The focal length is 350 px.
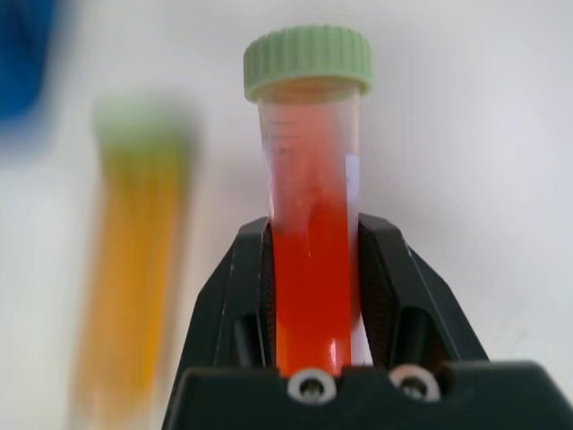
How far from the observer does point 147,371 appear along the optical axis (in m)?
0.144

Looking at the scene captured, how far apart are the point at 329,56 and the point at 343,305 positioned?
0.057 metres

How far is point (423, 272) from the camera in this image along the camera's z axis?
7.0 centimetres

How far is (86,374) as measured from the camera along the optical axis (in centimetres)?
14.3

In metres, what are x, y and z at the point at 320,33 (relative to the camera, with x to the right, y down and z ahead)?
(0.008, -0.038, 0.074)

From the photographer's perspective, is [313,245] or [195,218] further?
[195,218]

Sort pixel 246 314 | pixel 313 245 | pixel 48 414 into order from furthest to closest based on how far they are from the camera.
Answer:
1. pixel 48 414
2. pixel 313 245
3. pixel 246 314

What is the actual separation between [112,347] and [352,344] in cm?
10.7

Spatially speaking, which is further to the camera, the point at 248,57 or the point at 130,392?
the point at 130,392

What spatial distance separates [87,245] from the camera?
0.149m

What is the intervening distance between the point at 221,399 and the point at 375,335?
39mm

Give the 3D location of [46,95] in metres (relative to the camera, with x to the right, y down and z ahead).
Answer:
(-0.106, -0.054, 0.157)

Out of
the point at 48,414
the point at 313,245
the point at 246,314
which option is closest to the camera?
the point at 246,314

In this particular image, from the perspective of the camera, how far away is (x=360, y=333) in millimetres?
89

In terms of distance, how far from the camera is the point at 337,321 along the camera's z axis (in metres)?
0.086

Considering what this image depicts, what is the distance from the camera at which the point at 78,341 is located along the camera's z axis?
0.472 ft

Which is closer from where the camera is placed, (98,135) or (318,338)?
(318,338)

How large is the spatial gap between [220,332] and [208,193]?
9.9 centimetres

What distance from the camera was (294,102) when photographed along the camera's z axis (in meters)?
0.080

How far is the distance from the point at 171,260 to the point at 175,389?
10.0 cm

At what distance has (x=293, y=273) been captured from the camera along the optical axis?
0.283 ft

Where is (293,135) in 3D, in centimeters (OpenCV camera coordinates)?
(0.3, -1.8, 8.2)

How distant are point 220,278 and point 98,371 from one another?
108 mm
